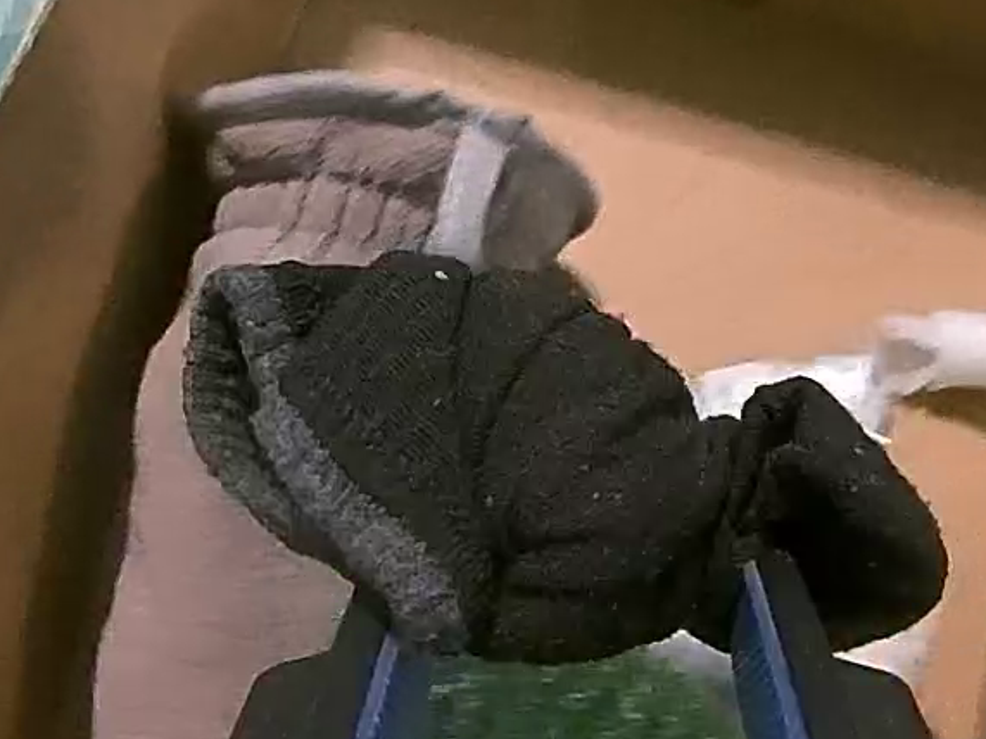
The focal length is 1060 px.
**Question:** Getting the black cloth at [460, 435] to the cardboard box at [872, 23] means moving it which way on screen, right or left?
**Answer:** Right

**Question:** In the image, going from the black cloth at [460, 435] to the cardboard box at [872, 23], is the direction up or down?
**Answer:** Up

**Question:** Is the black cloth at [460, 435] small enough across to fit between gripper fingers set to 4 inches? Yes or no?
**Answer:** Yes

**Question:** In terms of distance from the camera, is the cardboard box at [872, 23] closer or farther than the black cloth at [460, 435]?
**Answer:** Farther

